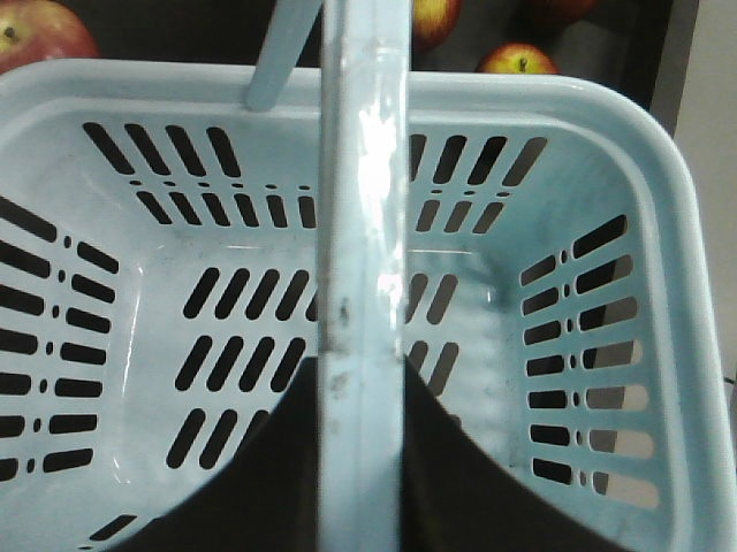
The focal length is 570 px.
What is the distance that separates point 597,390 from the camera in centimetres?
24.7

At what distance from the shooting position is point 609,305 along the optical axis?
0.23 m

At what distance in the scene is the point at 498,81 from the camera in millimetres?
223

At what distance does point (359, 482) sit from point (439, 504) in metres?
0.01

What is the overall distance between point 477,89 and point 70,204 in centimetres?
19.4

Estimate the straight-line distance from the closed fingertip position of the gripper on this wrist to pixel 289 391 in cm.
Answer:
2.3

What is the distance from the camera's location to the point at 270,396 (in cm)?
33.0

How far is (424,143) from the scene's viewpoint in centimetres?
25.0

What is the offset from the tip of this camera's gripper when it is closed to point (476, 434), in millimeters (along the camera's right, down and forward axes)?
(67, 71, 200)

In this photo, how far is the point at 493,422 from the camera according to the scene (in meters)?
0.32

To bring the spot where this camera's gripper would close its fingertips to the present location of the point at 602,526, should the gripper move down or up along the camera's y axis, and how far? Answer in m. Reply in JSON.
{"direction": "down", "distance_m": 0.077}

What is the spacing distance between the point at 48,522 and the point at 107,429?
0.07 meters

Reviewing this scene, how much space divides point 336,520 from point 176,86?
0.613 ft

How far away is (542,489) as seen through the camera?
0.28m

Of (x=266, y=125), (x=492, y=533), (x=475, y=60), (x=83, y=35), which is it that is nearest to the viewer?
(x=492, y=533)

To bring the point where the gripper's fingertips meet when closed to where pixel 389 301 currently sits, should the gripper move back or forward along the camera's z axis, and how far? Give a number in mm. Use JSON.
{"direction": "back", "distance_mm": 30}

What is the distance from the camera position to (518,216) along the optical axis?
0.992 ft

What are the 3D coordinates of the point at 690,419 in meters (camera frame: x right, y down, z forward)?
(0.112, 0.056, 0.194)

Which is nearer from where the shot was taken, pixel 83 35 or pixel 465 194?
pixel 465 194

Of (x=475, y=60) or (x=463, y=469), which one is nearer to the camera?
(x=463, y=469)

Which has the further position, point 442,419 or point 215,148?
point 215,148

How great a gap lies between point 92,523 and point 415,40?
38.6 centimetres

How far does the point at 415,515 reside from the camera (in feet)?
0.21

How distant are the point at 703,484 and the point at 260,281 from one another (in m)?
0.24

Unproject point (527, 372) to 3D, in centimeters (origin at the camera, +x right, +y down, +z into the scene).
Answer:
(9.8, 6.8, 32.8)

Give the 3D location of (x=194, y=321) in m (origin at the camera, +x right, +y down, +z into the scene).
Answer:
(-0.096, 0.041, 0.342)

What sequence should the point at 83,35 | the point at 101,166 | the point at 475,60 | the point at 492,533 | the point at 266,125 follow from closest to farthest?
the point at 492,533 → the point at 266,125 → the point at 101,166 → the point at 83,35 → the point at 475,60
